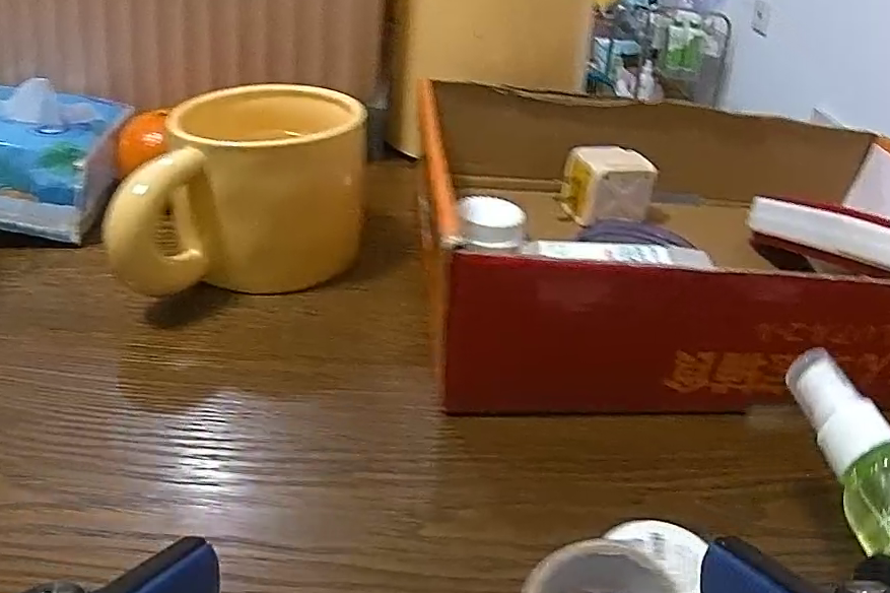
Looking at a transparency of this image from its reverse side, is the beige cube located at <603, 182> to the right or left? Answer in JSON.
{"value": "left"}
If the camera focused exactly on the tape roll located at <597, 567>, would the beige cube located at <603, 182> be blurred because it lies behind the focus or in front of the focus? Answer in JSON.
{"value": "behind the focus"}
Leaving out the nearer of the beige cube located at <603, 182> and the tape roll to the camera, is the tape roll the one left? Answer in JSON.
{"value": "no"}
